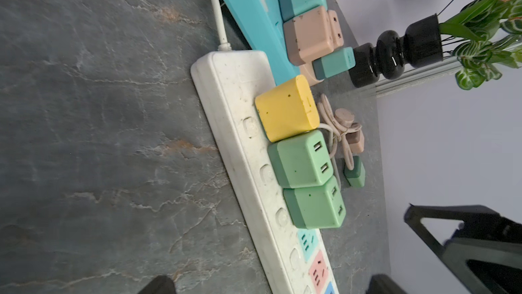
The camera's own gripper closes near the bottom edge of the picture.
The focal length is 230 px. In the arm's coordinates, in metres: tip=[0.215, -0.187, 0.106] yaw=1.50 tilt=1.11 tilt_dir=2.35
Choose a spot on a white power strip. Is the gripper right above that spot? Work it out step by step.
White power strip: pixel (231, 77)
Spot straight below the gripper: (267, 287)
Error right in the picture: about 0.028 m, ignoring height (the point only appears left of the landing spot because of the viewpoint)
Error up in the picture: about 0.131 m
Picture right, in the arm's axes = (cos(yaw), sin(yaw)) = (cos(1.50), sin(1.50)) = (0.071, 0.997)
Picture up, in the arm's axes = (-sin(yaw), cos(yaw)) = (-0.997, 0.071)
Move = error right * picture right + error up * picture up = 0.028 * (0.071, 0.997) + 0.131 * (-0.997, 0.071) = (-0.129, 0.037) m
Target = tip + move = (0.215, -0.187) + (-0.129, 0.037) = (0.086, -0.150) m
Distance to move = sqrt((-0.129)^2 + 0.037^2) = 0.134 m
Lined up (within 0.02 m)? 0.134 >= 0.02, so no
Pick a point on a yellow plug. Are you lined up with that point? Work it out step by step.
Yellow plug: pixel (288, 112)
Spot straight below the gripper: (267, 287)
Error right in the picture: about 0.061 m
Error up in the picture: about 0.106 m
Picture right, in the arm's axes = (cos(yaw), sin(yaw)) = (cos(1.50), sin(1.50)) = (0.071, 0.997)
Picture up, in the arm's axes = (-sin(yaw), cos(yaw)) = (-0.997, 0.071)
Move = error right * picture right + error up * picture up = 0.061 * (0.071, 0.997) + 0.106 * (-0.997, 0.071) = (-0.101, 0.068) m
Target = tip + move = (0.215, -0.187) + (-0.101, 0.068) = (0.114, -0.119) m
Distance to move = sqrt((-0.101)^2 + 0.068^2) = 0.122 m
Lined up (within 0.02 m)? 0.122 >= 0.02, so no
